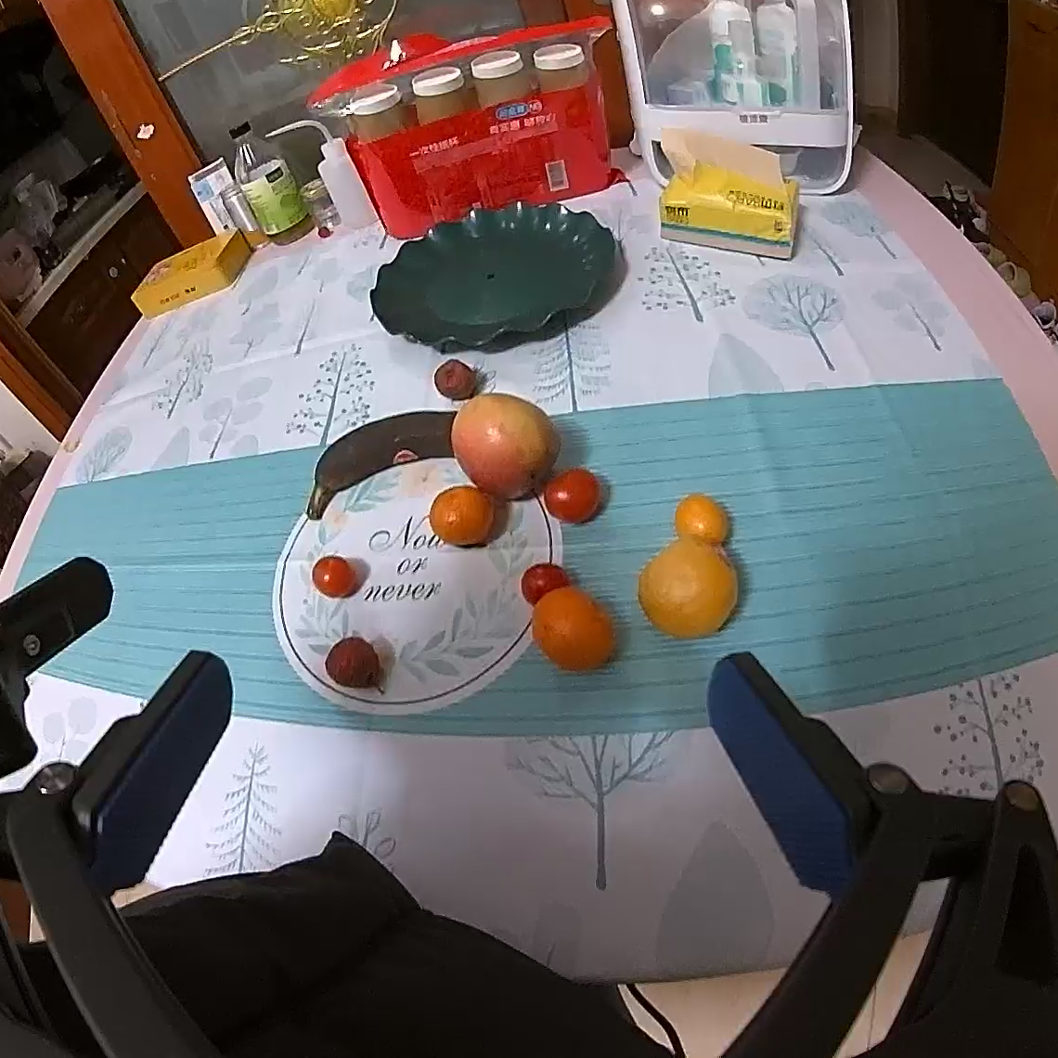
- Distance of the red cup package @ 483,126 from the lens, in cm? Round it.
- 51 centimeters
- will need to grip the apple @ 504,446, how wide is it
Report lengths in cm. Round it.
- 7 centimeters
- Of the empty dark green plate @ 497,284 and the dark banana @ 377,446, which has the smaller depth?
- The dark banana
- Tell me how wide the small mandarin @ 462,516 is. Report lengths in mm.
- 41 millimeters
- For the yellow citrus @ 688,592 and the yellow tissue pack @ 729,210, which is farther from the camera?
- The yellow tissue pack
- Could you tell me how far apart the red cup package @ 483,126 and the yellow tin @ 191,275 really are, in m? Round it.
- 0.46 meters
